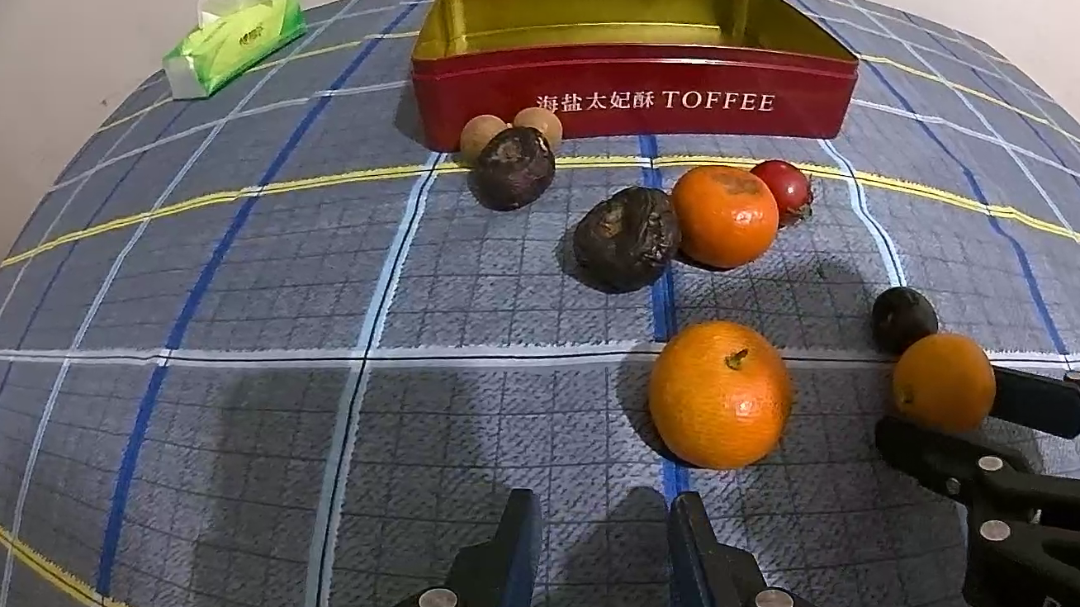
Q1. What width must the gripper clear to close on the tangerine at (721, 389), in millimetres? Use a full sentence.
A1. The tangerine at (721, 389) has a width of 39 mm.

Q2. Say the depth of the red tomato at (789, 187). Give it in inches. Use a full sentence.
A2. The distance between the lens and the red tomato at (789, 187) is 7.3 in.

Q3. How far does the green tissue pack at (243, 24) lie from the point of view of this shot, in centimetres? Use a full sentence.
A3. Measured from the camera, the green tissue pack at (243, 24) is 29.9 cm away.

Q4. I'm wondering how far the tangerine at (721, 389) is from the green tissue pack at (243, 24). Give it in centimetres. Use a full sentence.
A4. From the green tissue pack at (243, 24) to the tangerine at (721, 389) it is 51.9 cm.

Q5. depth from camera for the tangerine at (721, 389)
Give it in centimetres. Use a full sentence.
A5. Looking through the camera, the tangerine at (721, 389) is about 12.6 cm away.

